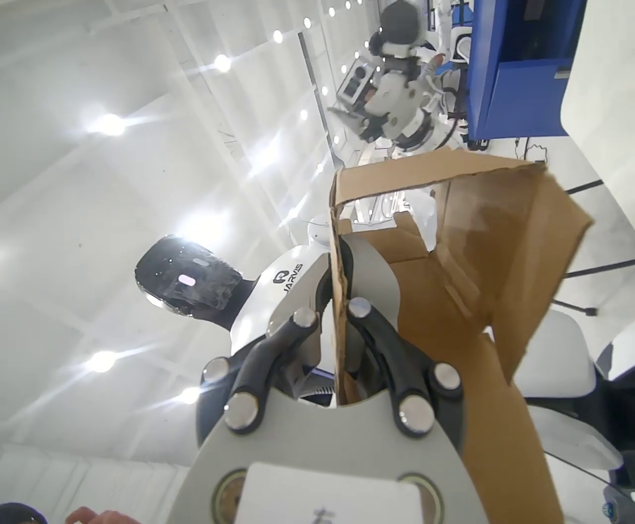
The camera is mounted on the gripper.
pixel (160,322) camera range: 129.5 in
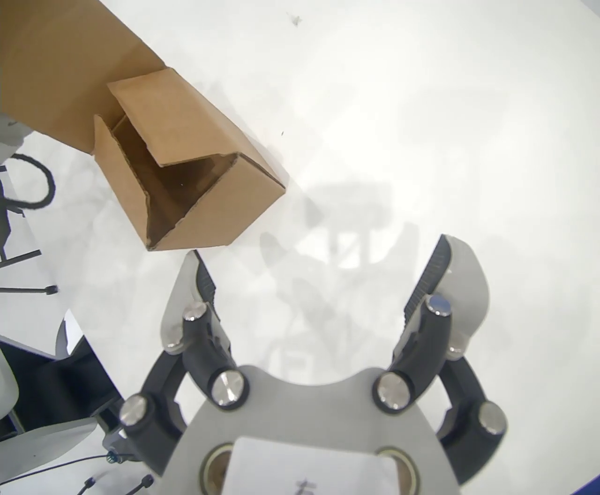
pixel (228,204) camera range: 5.9 in
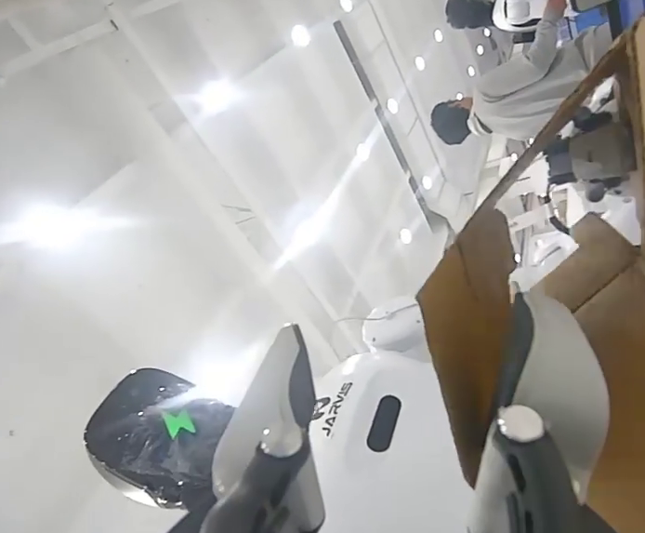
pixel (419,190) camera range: 248.9 in
